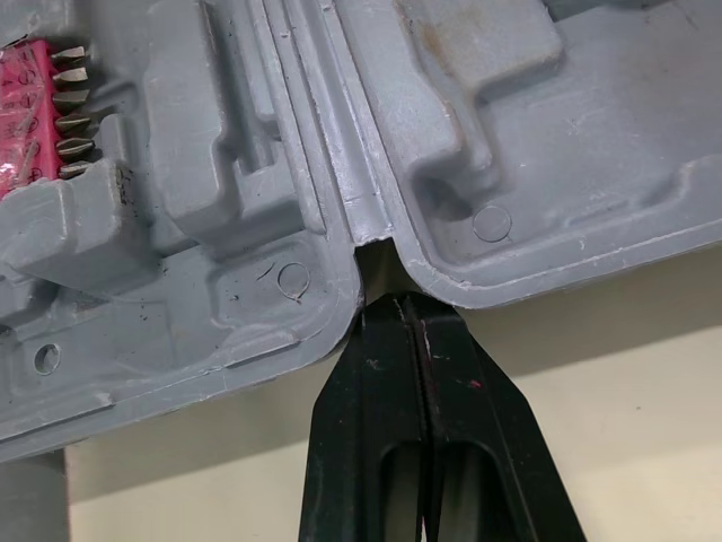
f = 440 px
In camera coordinates, the spot at <412, 53> has a depth of 10.0 centimeters.
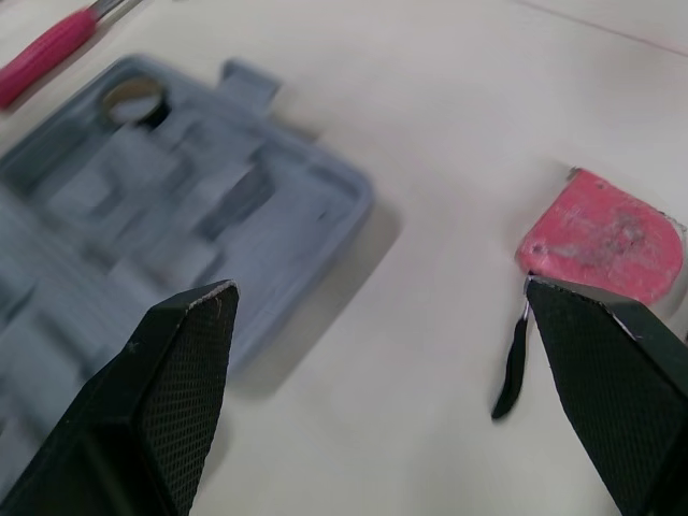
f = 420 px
In camera coordinates, the spot at <441, 431> has a depth of 16.8 centimeters.
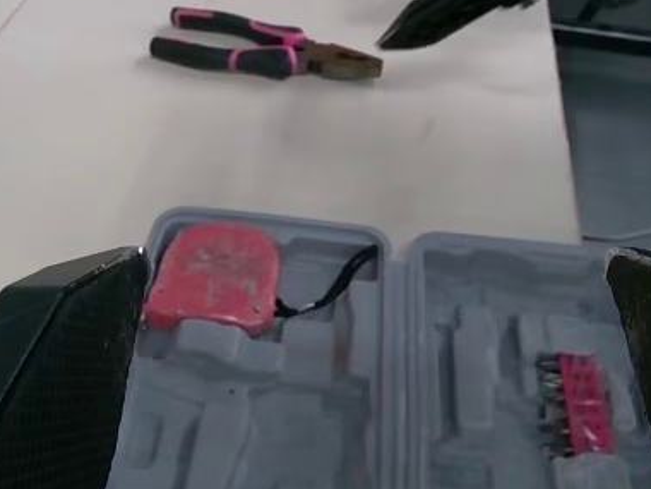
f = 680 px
In camera coordinates, the spot at <28, 294> has a depth of 7.5 centimeters.
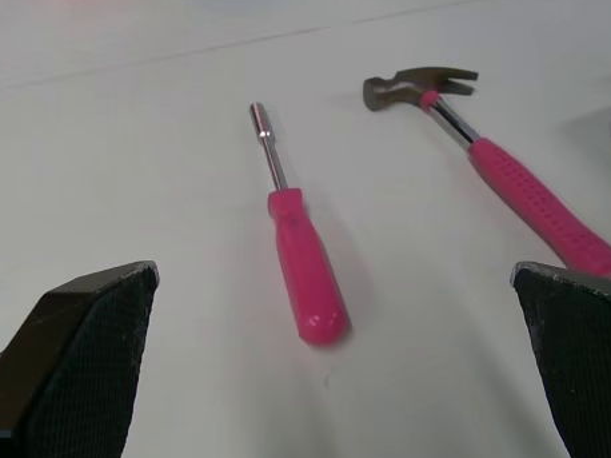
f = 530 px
In camera coordinates, the spot at <240, 265> has a depth of 24.1 centimeters.
